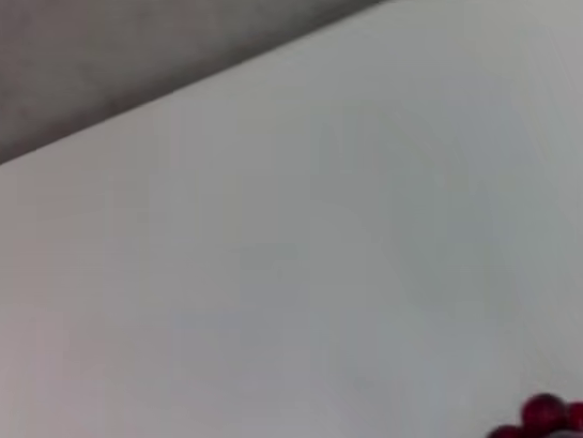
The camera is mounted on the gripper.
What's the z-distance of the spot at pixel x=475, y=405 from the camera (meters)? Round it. The spot at pixel x=475, y=405 sits about 0.30 m away.
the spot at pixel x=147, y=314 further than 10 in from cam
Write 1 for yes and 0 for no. 1
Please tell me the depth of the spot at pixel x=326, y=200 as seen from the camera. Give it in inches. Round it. About 16 in from the camera.
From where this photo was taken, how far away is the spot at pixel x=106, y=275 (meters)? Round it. 0.45 m or so.
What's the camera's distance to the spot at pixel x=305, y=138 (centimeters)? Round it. Looks like 45 cm.
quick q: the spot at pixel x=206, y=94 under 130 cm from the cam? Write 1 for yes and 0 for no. 1
